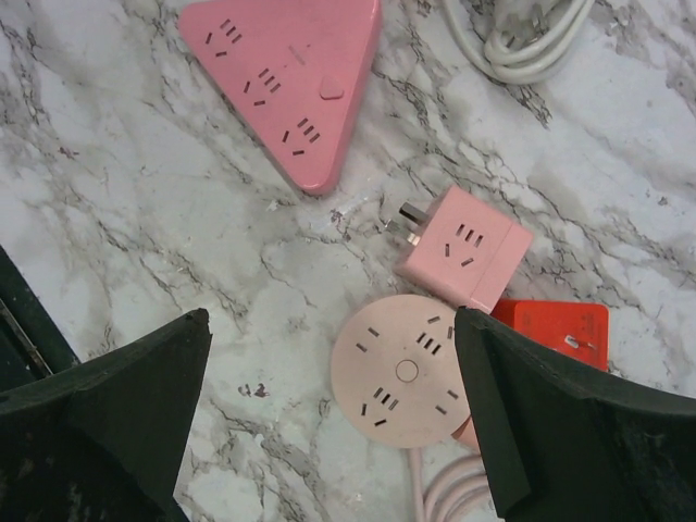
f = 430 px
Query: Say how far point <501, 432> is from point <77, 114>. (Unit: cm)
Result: ~34.6 cm.
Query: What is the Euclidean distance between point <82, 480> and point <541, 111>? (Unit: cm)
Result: ~34.3 cm.
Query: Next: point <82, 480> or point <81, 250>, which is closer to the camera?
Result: Point <82, 480>.
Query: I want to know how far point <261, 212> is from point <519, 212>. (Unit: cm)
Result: ~18.9 cm.
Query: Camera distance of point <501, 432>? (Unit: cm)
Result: ~10.7 cm.
